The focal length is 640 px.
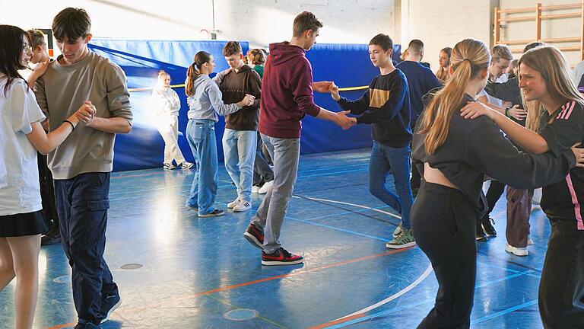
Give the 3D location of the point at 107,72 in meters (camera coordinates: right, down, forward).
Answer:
(-1.04, -0.52, 3.63)

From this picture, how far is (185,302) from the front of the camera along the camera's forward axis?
435cm

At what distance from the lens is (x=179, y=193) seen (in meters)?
8.66

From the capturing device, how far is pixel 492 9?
14695 mm

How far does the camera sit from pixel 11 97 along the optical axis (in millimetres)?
3113

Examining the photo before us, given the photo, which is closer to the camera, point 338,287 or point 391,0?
point 338,287

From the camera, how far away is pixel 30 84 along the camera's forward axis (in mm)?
4172

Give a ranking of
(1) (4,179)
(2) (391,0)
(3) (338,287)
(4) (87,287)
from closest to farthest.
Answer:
(1) (4,179) < (4) (87,287) < (3) (338,287) < (2) (391,0)

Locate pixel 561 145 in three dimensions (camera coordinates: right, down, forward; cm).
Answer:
(111, -8, 264)

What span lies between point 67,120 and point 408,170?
3.20 m

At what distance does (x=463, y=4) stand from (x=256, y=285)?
11990 millimetres

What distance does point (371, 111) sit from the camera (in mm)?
5543

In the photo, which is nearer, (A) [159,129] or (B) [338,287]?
(B) [338,287]

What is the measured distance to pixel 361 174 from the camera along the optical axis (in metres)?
10.2

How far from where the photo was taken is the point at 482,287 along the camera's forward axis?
15.1 ft

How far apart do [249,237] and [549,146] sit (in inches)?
127

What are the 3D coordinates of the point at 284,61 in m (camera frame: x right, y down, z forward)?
(-0.06, -0.81, 5.07)

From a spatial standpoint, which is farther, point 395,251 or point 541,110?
point 395,251

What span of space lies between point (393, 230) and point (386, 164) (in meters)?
0.91

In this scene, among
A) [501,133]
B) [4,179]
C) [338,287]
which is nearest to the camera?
[501,133]

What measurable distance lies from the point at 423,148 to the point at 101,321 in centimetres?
231

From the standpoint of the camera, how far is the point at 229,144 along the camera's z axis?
7.35 m

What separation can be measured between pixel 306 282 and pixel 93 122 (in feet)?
6.79
